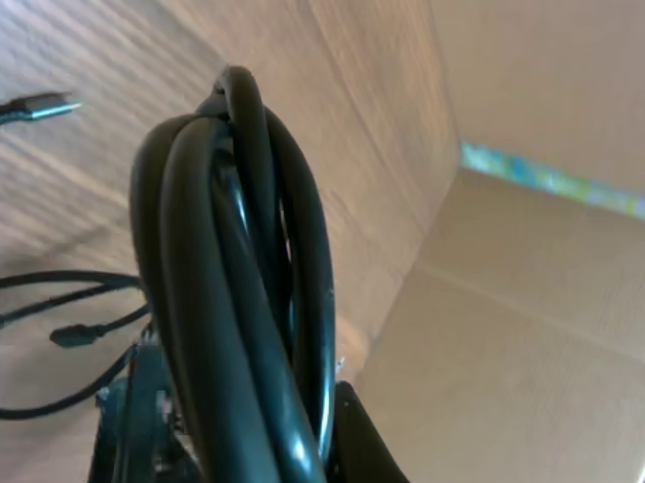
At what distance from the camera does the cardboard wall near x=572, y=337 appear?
70.0 centimetres.
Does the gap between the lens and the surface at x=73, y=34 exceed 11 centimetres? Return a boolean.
True
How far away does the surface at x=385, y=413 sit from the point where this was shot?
76.5 centimetres.
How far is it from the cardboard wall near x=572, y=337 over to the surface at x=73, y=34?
73.9 centimetres.
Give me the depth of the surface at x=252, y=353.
5.7 centimetres.
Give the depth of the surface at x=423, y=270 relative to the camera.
82.8 centimetres.
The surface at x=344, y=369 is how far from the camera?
74.5 centimetres.
